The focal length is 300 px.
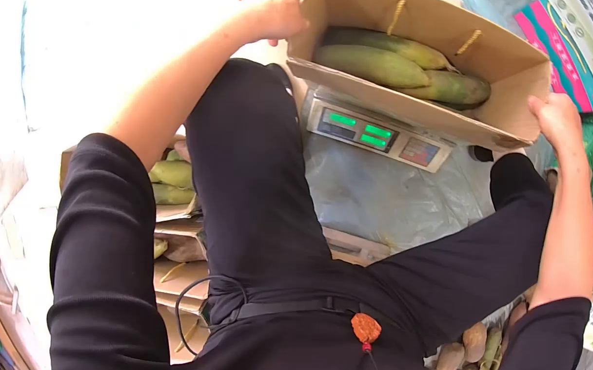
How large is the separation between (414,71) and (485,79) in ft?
0.581

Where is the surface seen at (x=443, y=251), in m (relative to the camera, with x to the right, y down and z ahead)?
(0.215, 0.099, 0.394)

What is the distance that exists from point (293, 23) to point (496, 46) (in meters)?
0.310

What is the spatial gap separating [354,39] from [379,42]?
4.8 centimetres

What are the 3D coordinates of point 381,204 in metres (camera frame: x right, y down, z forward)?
(0.208, 0.049, 0.713)

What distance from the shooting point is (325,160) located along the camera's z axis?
71.3 centimetres

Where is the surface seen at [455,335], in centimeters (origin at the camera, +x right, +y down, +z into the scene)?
(24.8, 24.2, 37.9)

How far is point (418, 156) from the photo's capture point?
65.3 cm

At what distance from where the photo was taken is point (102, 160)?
184mm

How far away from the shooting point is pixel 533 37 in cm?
56.1

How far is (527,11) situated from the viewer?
52.1cm

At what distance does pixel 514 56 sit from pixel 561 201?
9.26 inches

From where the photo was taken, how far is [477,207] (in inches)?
27.26

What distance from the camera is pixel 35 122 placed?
0.818 metres

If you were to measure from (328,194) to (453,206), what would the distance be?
32.9 cm

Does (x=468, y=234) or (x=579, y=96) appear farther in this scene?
(x=579, y=96)

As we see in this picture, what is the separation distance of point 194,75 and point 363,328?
0.960 feet

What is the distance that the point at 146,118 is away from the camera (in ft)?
0.682

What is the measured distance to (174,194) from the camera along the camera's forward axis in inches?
26.97
